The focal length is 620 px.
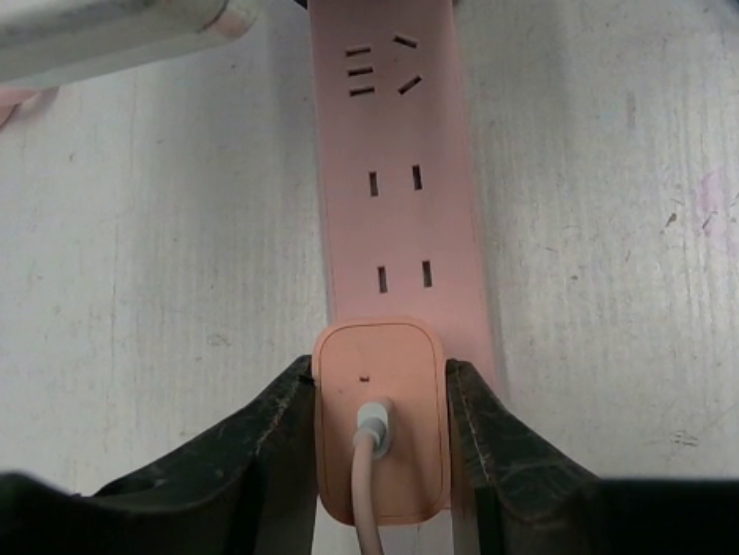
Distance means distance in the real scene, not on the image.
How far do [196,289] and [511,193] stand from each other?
0.366 ft

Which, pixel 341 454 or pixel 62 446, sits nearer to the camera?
pixel 341 454

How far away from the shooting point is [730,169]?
0.600 feet

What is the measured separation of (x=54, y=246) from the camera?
0.766 feet

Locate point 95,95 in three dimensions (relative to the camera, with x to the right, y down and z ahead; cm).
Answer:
(-10.2, -6.8, 24.0)

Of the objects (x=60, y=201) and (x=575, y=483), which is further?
(x=60, y=201)

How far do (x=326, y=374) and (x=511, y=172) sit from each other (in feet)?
0.336

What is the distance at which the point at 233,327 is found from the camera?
0.697 feet

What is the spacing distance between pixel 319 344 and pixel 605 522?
0.097 m

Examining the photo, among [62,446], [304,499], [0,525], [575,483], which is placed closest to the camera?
[0,525]

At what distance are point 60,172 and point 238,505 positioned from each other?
0.201 metres

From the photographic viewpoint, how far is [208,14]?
2.78 inches

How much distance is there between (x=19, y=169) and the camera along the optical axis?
242mm

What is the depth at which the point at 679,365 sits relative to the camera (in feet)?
0.582

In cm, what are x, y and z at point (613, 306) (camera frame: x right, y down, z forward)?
(7.5, 0.9, 18.5)

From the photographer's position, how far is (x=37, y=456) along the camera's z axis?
22.2cm

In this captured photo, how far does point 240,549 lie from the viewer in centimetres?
7.6

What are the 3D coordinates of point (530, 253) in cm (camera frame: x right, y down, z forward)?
(5.1, -0.8, 19.3)

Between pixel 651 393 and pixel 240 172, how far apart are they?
6.04 inches

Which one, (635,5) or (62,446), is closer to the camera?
(635,5)

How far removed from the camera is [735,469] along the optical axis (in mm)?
169

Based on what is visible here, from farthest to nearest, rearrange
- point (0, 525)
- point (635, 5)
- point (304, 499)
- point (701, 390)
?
point (635, 5) → point (701, 390) → point (304, 499) → point (0, 525)

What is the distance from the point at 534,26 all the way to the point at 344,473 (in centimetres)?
15.7
